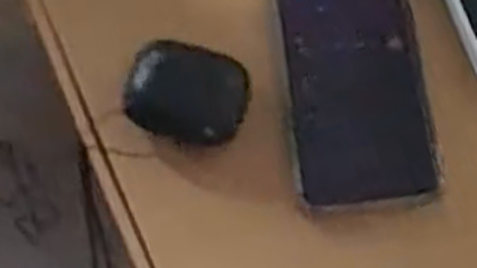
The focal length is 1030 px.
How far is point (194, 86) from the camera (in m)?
0.535
